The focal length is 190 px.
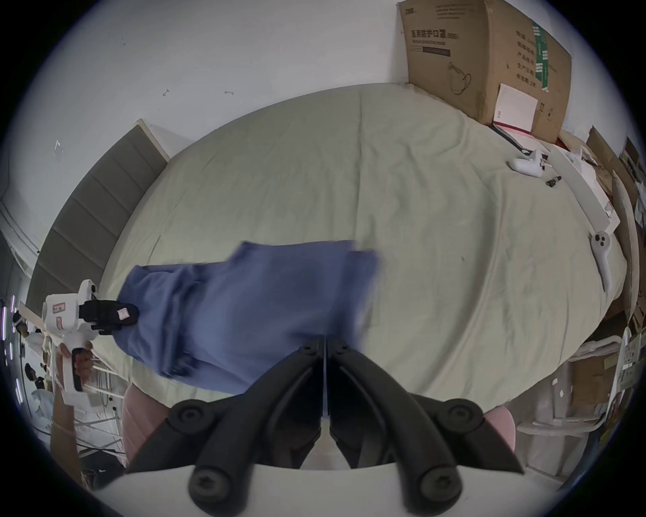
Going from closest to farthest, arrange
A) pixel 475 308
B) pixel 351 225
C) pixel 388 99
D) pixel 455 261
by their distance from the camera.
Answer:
pixel 475 308, pixel 455 261, pixel 351 225, pixel 388 99

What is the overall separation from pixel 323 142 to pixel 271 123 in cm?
32.3

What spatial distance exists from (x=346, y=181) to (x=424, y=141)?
0.212 m

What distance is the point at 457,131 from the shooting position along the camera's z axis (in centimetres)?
32.2

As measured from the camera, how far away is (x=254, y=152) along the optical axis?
435mm

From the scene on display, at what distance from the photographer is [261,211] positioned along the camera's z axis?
29.9 centimetres

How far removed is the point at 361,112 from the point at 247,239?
48.1 centimetres

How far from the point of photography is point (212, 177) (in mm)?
430

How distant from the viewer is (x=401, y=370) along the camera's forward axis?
0.150 metres

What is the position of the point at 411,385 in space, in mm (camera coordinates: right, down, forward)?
(82, 117, 140)

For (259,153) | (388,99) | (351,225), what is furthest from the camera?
(388,99)

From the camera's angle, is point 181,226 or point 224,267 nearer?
point 224,267

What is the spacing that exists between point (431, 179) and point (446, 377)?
27.3 centimetres

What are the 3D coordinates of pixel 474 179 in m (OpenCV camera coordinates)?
(0.258, -0.134, 0.240)

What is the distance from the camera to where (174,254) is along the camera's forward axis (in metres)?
0.313

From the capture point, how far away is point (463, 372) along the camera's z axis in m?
0.131

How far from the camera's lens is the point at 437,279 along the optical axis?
18.4 cm

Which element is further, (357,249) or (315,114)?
(315,114)

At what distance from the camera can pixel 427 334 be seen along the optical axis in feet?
0.526

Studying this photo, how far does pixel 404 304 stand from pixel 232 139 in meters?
0.740

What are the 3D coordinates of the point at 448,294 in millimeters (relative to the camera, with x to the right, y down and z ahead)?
(134, 37, 173)

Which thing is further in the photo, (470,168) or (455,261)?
(470,168)

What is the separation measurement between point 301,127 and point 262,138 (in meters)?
0.121
